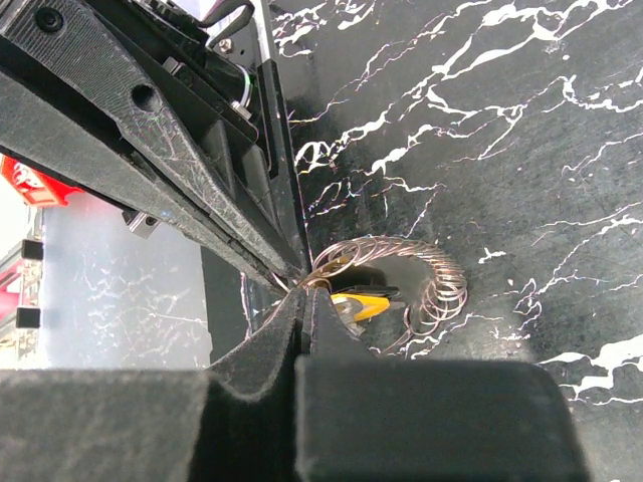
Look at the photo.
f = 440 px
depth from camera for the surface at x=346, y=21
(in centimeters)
approx. 37.0 cm
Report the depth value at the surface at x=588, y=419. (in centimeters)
approx. 3.1 cm
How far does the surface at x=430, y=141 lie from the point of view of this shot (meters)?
approx. 0.297 m
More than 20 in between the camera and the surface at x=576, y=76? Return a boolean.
false
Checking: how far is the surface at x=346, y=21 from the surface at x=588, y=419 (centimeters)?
approx. 39.3 cm
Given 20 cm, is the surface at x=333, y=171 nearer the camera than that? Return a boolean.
false
